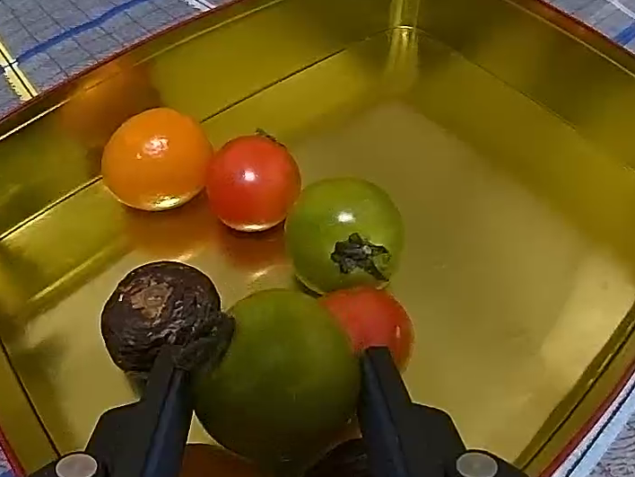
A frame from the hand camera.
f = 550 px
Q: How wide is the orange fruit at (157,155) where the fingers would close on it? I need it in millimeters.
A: 36 millimeters
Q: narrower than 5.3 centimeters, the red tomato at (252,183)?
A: Yes
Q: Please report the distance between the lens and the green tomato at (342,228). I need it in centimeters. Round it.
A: 15 centimeters
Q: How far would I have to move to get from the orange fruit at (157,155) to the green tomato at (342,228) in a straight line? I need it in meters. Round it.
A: 0.07 meters
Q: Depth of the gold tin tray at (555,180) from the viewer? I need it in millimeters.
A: 197 millimeters
